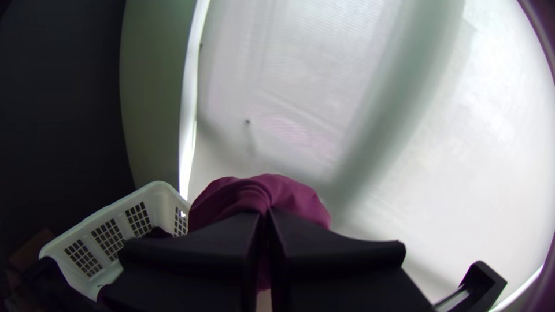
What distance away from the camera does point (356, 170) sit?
42.2 cm

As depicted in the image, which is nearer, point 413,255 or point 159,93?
point 413,255

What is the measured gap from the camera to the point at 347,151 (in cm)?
41.4

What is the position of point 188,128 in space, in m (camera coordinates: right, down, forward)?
(-0.250, -0.104, 0.630)

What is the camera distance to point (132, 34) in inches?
22.12

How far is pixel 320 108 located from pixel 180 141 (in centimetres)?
49.1

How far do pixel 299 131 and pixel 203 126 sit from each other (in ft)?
0.992

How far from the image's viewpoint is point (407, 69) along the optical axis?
274mm

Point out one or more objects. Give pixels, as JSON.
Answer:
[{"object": "white basket", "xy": [95, 231]}]

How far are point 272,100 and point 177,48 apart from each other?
0.342 metres

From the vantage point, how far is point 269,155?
52.1cm

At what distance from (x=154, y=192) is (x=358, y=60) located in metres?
0.687

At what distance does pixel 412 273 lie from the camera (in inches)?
17.59

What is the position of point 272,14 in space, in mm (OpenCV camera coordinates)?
(19, -310, 342)

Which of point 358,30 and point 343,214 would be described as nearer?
point 358,30

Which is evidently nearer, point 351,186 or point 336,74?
point 336,74

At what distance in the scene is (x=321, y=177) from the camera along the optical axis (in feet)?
1.565

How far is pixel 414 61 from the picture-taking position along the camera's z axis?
0.845 ft
